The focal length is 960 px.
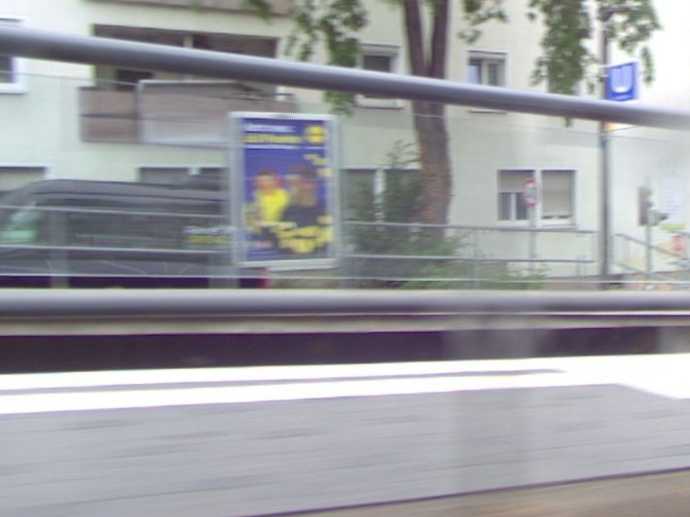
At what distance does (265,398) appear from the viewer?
132 inches

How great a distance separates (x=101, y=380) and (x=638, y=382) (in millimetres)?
1997

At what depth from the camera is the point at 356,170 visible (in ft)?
74.6

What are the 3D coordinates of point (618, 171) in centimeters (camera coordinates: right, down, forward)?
(731, -222, 2500)

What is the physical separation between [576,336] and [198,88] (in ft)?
39.0

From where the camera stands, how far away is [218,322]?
406 inches

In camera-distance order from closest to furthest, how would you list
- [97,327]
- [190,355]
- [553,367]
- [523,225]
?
[553,367] < [97,327] < [190,355] < [523,225]

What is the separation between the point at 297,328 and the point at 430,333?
1.69 metres

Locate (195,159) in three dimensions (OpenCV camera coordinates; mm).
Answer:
(-3109, -2038, 21341)

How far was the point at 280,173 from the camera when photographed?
41.0ft

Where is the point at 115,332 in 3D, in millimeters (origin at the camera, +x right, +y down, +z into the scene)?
(-2360, 743, 10589)

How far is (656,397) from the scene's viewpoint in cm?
340

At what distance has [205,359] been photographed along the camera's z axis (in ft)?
36.0

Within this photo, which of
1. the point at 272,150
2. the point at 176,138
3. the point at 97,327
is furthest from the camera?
the point at 176,138

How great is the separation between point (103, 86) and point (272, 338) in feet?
40.9

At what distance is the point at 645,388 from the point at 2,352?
8.04 metres

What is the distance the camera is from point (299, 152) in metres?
12.6

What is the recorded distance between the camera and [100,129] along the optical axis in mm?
20618

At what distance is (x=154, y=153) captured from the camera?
21.1 m

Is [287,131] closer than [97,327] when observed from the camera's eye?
No

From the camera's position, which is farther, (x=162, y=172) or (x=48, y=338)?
(x=162, y=172)

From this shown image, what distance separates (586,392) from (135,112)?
1844 centimetres
